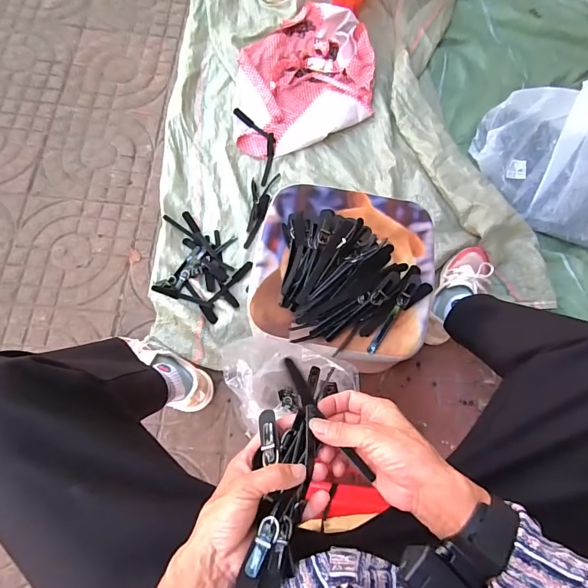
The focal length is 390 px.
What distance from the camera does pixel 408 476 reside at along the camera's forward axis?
30.9cm

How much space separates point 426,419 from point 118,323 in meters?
0.645

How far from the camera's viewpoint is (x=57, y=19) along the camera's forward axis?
106.6cm

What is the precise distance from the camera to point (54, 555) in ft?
1.073

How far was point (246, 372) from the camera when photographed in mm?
597

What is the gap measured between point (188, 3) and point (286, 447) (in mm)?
1241

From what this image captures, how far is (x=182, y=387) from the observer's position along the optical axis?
66.4 centimetres

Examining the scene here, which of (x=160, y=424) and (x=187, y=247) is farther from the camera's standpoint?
(x=187, y=247)

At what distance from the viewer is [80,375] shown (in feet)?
1.340

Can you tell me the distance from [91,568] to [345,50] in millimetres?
1137

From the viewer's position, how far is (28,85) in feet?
3.304

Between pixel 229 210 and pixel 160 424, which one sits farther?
pixel 229 210

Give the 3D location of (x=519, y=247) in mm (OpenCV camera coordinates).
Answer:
(493, -101, 849)

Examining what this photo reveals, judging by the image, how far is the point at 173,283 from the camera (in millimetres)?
831

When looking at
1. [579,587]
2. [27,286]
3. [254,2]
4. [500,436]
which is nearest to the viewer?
[579,587]

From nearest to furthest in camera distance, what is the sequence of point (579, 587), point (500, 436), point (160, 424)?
point (579, 587)
point (500, 436)
point (160, 424)

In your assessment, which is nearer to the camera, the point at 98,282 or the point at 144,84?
the point at 98,282

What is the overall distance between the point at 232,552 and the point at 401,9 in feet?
4.357

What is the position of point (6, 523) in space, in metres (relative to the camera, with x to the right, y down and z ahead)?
(-0.232, 0.185, 0.320)

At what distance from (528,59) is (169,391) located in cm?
127.3

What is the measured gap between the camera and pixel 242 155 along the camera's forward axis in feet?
3.102

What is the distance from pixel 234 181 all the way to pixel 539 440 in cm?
77.0

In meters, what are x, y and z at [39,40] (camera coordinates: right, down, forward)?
(-0.686, -0.685, 1.053)
